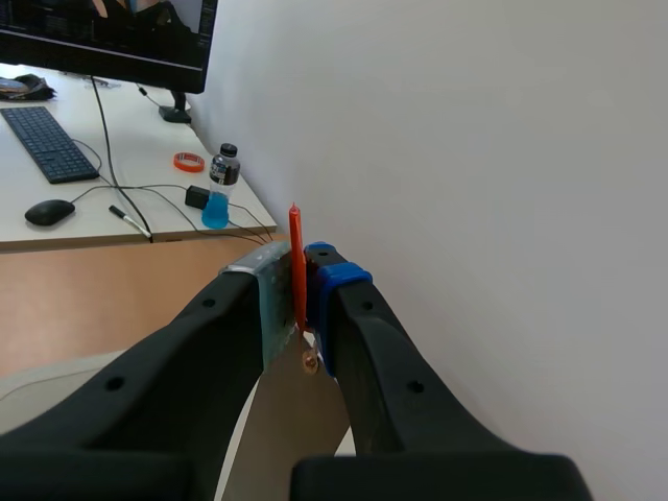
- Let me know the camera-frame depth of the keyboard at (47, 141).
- About 42.7 in.
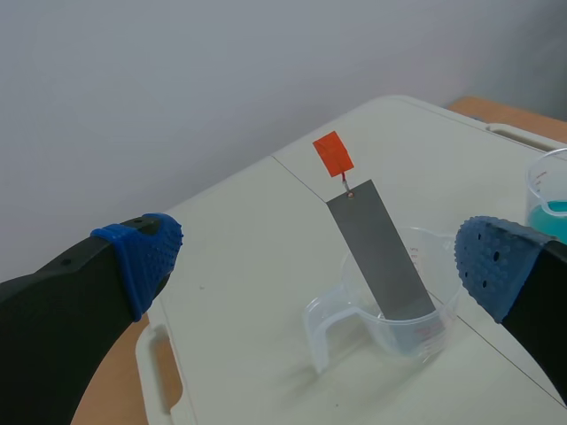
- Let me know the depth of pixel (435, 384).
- About 11.1 in.
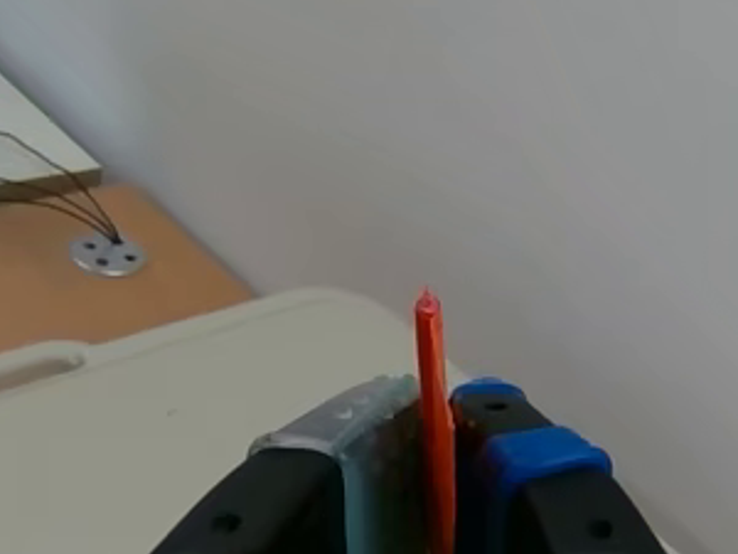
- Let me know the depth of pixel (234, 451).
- About 22.8 in.
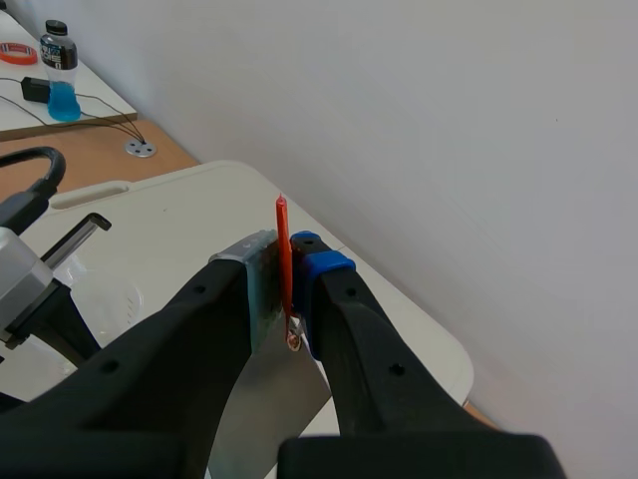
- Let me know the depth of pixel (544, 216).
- About 22.3 in.
